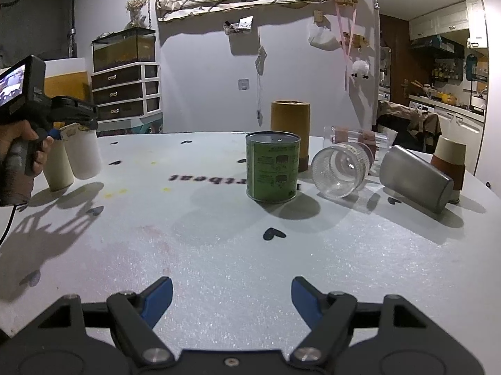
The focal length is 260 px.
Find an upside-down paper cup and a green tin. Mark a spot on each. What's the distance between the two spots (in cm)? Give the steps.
Upside-down paper cup: at (449, 164), depth: about 30.9 cm
Green tin: at (273, 171), depth: about 31.7 cm
Gap across the image: about 30.7 cm
Depth gap = 31.7 - 30.9 = 0.8 cm
Distance = sqrt(gap across the image^2 + depth gap^2) = sqrt(30.7^2 + 0.8^2) = 30.7 cm
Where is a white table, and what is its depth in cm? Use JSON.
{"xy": [211, 247], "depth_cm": 26.0}
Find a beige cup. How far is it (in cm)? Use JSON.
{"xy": [58, 169], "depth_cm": 39.6}
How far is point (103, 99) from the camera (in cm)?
111.5
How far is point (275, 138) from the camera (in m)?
0.33
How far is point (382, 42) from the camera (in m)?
2.26
